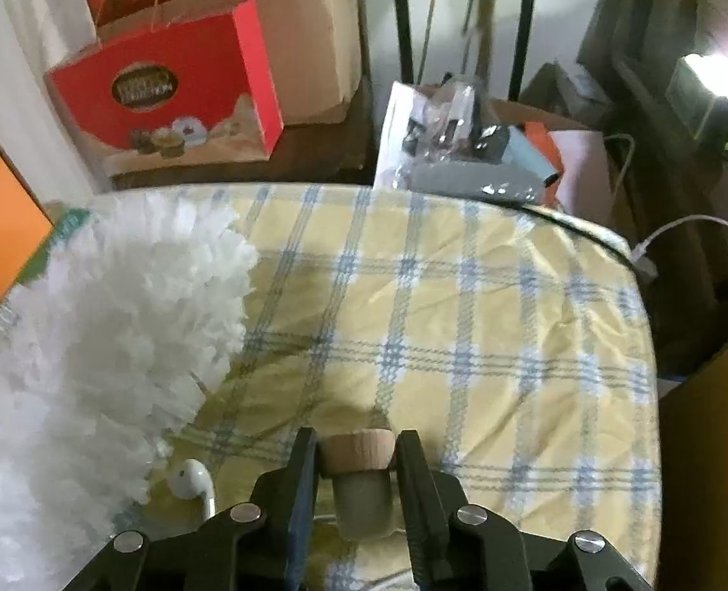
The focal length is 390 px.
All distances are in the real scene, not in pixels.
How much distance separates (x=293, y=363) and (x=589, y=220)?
1.632 ft

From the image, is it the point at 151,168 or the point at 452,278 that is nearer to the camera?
the point at 452,278

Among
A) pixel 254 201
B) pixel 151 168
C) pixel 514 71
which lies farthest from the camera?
pixel 514 71

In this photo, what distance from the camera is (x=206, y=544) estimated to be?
60mm

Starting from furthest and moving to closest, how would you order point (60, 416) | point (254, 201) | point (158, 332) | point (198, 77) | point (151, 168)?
point (151, 168)
point (198, 77)
point (254, 201)
point (158, 332)
point (60, 416)

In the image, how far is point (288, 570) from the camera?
0.195 feet

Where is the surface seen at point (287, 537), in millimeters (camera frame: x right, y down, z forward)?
(-15, 48, 66)

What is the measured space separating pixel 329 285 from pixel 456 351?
2.53 inches

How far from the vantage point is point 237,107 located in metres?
0.46

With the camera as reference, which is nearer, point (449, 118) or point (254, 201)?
point (254, 201)

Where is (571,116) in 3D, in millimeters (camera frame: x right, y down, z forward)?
(376, -336, 589)

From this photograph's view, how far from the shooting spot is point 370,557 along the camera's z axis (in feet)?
0.36

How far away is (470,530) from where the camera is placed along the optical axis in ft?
0.22

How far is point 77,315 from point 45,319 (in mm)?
13

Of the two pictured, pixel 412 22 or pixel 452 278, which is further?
pixel 412 22

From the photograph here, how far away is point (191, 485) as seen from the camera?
0.12m

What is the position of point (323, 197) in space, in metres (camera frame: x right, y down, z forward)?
(-0.022, -0.054, 0.213)

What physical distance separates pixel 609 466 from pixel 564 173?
473 millimetres

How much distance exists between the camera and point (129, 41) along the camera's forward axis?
0.36m

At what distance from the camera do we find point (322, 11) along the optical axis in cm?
42.6

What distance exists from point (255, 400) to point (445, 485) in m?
0.09

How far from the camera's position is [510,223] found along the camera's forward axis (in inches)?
7.69

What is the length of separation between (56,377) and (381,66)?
879mm
